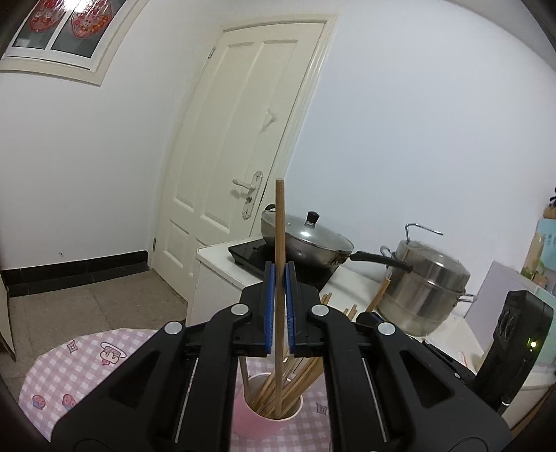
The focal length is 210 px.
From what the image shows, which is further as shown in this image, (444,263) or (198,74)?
(198,74)

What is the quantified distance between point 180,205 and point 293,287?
1.414 metres

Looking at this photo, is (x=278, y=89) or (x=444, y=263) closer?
(x=444, y=263)

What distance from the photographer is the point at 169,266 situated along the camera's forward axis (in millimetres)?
1426

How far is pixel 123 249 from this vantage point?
133.8 cm

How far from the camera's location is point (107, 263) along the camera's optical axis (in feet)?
3.976

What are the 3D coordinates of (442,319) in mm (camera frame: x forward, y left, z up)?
(438, -477, -307)

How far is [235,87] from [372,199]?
100.4 centimetres

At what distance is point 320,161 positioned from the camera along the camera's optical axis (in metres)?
0.916

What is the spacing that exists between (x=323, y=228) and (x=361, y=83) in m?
0.692

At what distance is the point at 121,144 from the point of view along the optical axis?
106.7 cm

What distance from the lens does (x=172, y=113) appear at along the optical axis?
1.302 meters

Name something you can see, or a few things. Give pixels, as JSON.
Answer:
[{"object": "pink cup", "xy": [243, 414]}]

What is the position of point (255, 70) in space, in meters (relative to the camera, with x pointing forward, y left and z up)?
(1.057, 0.141, 0.843)

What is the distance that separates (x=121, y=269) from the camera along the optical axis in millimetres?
1300

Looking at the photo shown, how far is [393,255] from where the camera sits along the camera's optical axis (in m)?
0.586

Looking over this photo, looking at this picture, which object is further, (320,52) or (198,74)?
(198,74)

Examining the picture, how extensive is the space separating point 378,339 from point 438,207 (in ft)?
2.903
